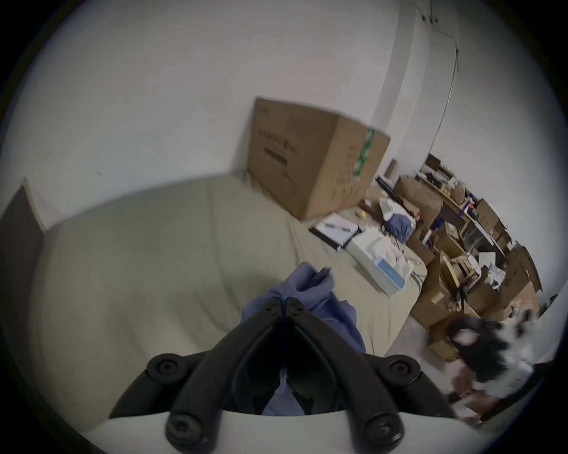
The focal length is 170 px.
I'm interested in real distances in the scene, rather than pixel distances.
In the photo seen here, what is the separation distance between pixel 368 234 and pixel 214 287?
649mm

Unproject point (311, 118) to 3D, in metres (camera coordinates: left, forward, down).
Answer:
(-0.106, 0.556, -0.425)

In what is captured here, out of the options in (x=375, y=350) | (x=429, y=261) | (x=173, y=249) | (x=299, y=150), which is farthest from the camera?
(x=429, y=261)

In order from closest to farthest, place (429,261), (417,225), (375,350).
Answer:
(375,350), (429,261), (417,225)

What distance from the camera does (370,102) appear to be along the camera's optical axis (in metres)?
1.35

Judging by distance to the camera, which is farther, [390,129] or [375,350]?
[390,129]

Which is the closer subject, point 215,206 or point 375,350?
point 375,350

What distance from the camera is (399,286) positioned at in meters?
0.48

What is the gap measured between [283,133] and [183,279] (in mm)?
721

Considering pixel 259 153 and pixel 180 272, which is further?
pixel 259 153

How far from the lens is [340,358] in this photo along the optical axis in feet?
0.17

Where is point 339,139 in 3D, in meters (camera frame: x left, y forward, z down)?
(-0.201, 0.540, -0.322)

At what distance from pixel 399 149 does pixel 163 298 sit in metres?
3.07

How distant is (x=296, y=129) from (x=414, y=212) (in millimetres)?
1115

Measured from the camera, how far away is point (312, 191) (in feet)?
2.19

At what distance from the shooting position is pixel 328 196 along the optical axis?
743 millimetres

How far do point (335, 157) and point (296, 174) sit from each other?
191 mm

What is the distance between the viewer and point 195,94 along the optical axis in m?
0.59

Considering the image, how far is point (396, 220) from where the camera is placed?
0.86 meters

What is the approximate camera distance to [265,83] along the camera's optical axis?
0.75 metres

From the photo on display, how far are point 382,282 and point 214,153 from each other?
108.2 cm

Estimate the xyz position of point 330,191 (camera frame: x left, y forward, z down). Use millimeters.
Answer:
(-207, 725, -165)

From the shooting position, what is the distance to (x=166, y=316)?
0.33 meters
